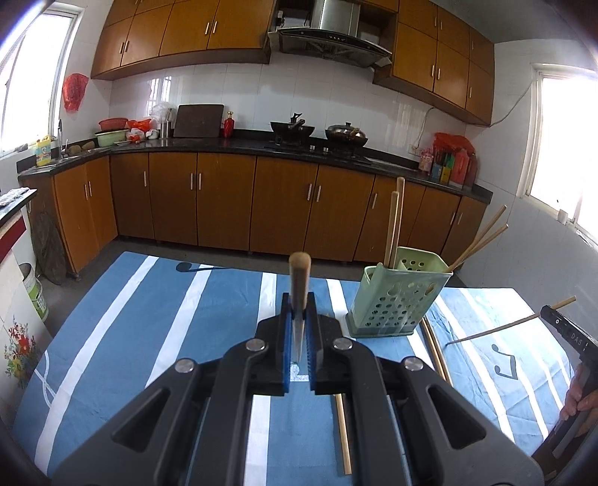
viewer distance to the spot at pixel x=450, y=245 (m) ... 1.66
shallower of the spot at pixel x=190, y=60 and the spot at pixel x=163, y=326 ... spot at pixel x=163, y=326
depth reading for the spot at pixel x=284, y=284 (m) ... 0.44
